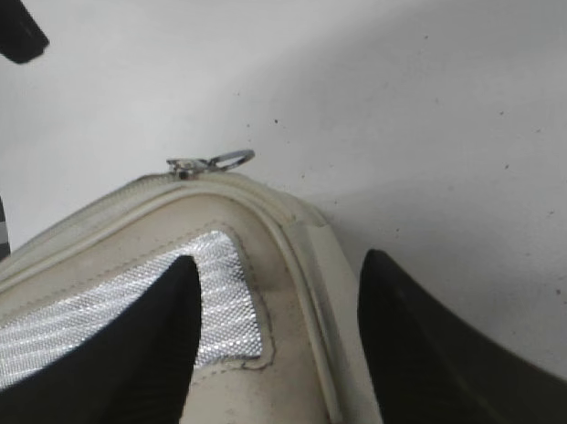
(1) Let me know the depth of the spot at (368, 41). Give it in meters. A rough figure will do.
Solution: Approx. 0.26m.
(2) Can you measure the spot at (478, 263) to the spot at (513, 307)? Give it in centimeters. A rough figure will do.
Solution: Approx. 3cm.
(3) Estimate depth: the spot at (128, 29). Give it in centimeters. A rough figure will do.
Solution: Approx. 31cm.
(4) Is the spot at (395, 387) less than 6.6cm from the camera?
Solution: No.
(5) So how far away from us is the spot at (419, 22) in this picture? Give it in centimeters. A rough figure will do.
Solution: Approx. 25cm.
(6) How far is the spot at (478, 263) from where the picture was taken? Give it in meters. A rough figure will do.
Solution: Approx. 0.24m.
